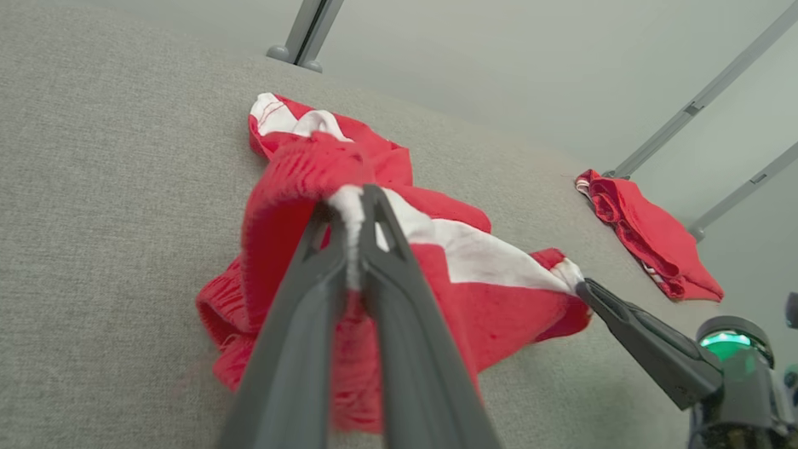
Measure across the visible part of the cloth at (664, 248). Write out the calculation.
Actual size ~ 19.9 cm
Opposite edges: (602, 176), (708, 299)
Apparent size = sqrt((708 - 602)**2 + (299 - 176)**2) = 162 px
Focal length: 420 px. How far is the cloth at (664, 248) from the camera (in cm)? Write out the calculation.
Depth = focal length * actual size / apparent size = 420 * 19.9 / 162 = 51.6 cm
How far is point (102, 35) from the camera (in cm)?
33.9
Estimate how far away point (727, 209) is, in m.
1.144
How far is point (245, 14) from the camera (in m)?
0.725
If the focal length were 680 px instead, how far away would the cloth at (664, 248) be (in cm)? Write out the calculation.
Depth = focal length * actual size / apparent size = 680 * 19.9 / 162 = 83.5 cm
